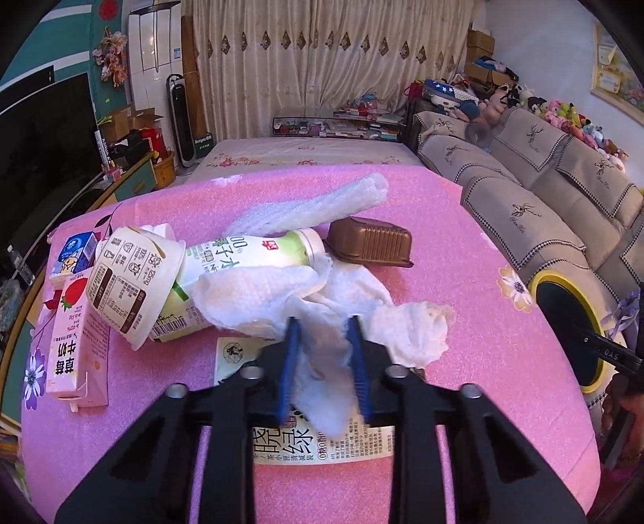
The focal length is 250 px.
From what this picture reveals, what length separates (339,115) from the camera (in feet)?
6.962

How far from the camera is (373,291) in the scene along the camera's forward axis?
161 mm

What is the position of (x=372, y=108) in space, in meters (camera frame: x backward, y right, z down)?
(-2.121, 0.540, -1.602)

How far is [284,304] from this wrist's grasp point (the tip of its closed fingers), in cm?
2.3

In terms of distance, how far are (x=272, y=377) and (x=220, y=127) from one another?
9.199 feet

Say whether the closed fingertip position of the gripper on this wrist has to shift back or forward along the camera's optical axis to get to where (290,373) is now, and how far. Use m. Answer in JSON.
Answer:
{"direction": "back", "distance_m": 0.047}

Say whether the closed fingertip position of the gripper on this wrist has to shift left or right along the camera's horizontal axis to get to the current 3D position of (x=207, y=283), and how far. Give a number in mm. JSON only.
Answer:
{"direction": "left", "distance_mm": 64}

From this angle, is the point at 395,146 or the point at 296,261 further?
the point at 395,146

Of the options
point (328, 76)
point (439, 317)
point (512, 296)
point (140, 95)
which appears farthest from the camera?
point (328, 76)

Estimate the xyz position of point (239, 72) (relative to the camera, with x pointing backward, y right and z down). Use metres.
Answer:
(-1.816, -0.803, -1.917)

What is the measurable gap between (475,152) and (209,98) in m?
2.472

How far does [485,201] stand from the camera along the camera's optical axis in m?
1.034

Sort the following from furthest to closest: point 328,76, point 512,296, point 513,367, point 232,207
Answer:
point 328,76 > point 232,207 > point 512,296 > point 513,367

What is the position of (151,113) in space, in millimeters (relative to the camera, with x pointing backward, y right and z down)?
(-1398, -1390, -1254)

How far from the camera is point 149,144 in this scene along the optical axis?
1.471 meters

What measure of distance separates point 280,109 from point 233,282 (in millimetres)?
2691

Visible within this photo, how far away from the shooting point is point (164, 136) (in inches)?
65.98

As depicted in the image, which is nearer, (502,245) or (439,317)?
(439,317)

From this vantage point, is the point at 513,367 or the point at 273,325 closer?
the point at 273,325

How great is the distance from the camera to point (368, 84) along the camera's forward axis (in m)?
2.030

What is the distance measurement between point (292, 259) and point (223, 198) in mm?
153

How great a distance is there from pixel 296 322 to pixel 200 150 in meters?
2.508

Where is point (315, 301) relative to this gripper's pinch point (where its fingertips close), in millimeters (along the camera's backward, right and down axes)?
(-11, -2, -14)

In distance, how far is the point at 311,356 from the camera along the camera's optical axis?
115 millimetres

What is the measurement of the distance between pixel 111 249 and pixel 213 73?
2702 millimetres

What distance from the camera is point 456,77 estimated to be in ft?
5.532

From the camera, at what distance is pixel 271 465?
11.0 cm
